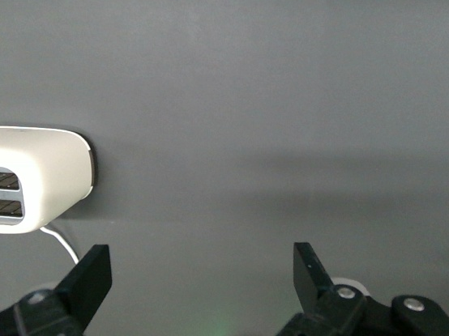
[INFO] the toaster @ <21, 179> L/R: Left.
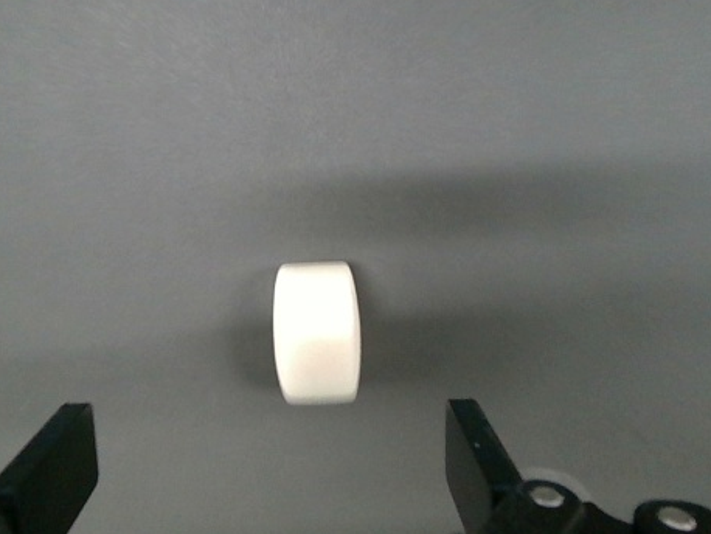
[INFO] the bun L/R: Right.
